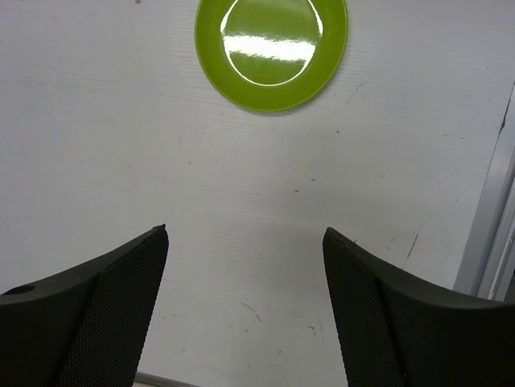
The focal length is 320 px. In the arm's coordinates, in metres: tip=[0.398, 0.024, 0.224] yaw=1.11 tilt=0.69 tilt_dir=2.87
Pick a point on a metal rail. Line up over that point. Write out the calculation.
Metal rail: at (487, 210)
Spot straight below the gripper: (282, 174)
Error right in the image ≈ 0.219 m
Error up in the image ≈ -0.032 m
Image right, in the arm's axes = (cos(yaw), sin(yaw)) = (cos(1.11), sin(1.11)) = (0.445, 0.896)
Image up, in the arm's axes = (-sin(yaw), cos(yaw)) = (-0.896, 0.445)
Move = error right · image right + error up · image up = 0.219 · (0.445, 0.896) + (-0.032) · (-0.896, 0.445) = (0.126, 0.182) m
New position = tip + move = (0.398, 0.024) + (0.126, 0.182) = (0.524, 0.206) m
Length of the move = √(0.126² + 0.182²) = 0.221 m
Lined up before the move (within 0.02 m)? 0.221 ≥ 0.02, so no
